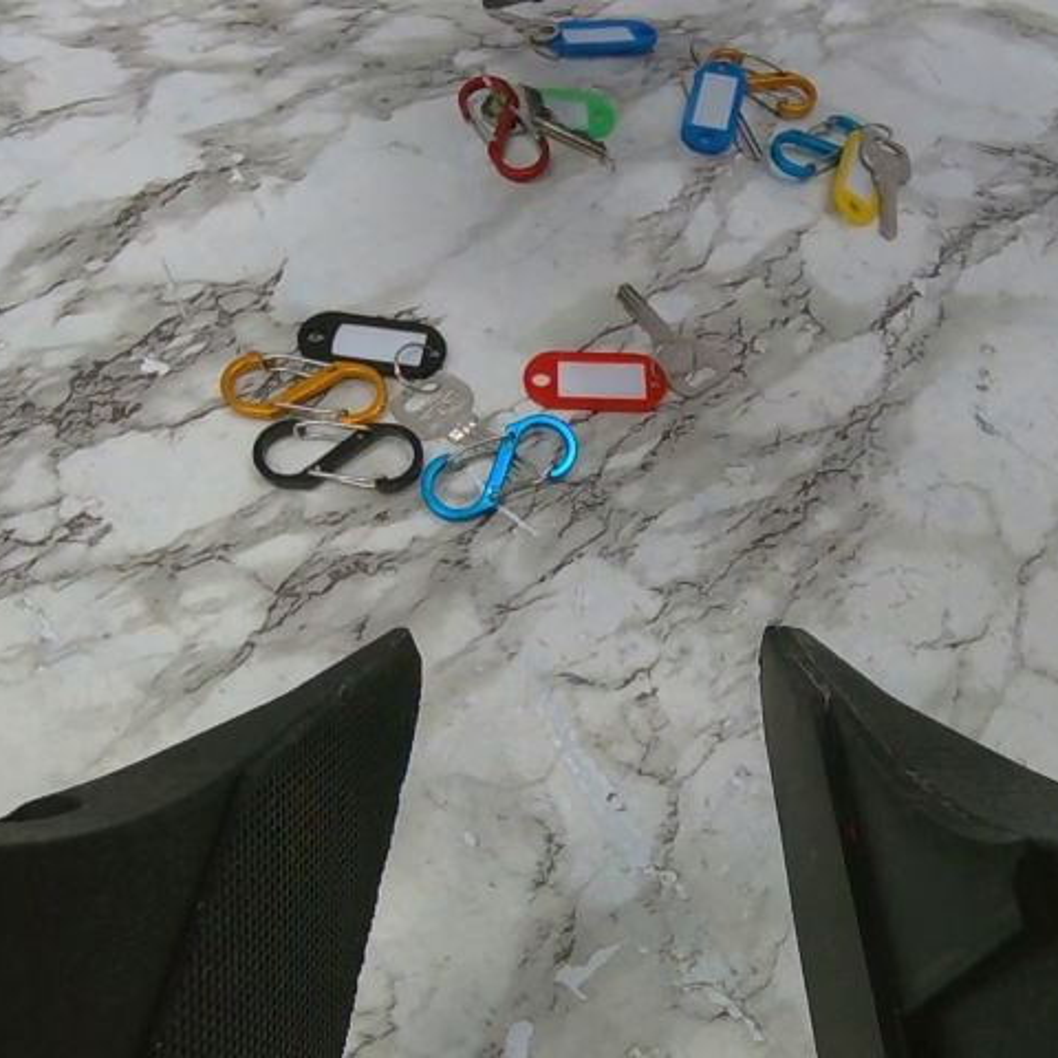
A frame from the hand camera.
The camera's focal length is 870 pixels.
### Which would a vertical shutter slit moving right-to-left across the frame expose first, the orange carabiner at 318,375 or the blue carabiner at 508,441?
the blue carabiner

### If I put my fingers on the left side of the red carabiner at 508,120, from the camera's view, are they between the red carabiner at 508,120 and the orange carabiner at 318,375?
yes

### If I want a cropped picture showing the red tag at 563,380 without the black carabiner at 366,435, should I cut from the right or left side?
left

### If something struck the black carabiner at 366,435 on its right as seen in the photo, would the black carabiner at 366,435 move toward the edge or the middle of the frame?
the edge

